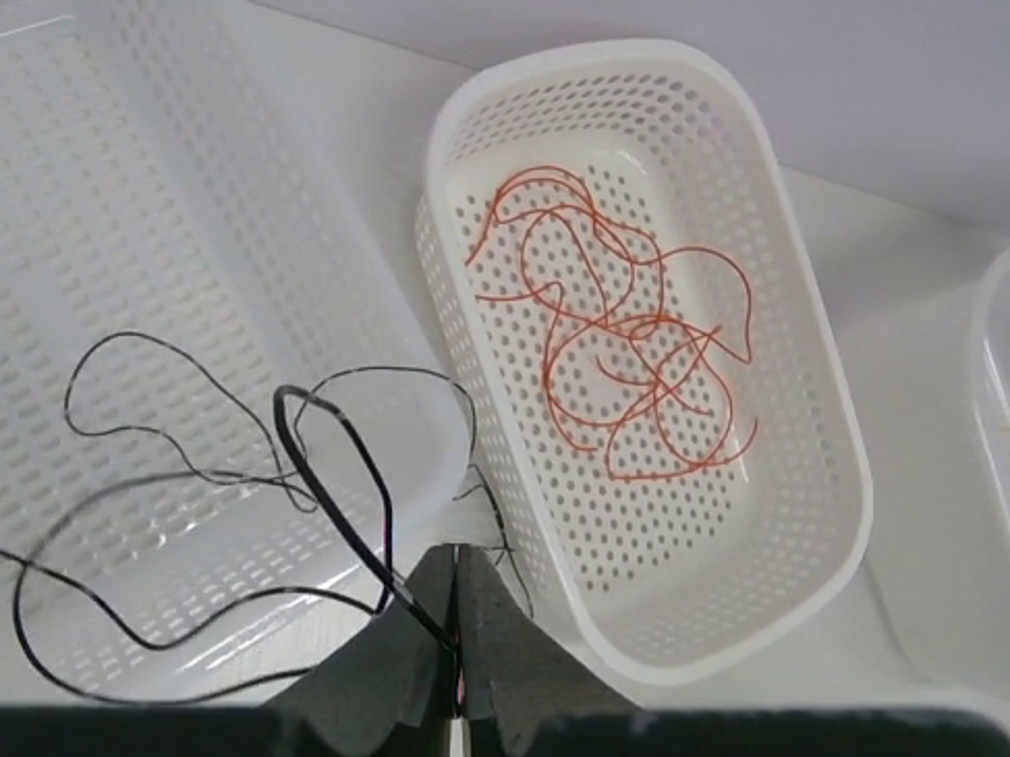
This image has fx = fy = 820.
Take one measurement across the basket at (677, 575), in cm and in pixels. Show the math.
True size: about 35.8 cm
Opposite edges: (549, 52), (739, 656)
Size in pixels = sqrt((739 - 549)^2 + (656 - 52)^2) = 633 px
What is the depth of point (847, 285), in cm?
65.1
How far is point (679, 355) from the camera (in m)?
0.569
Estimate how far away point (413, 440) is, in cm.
40.1
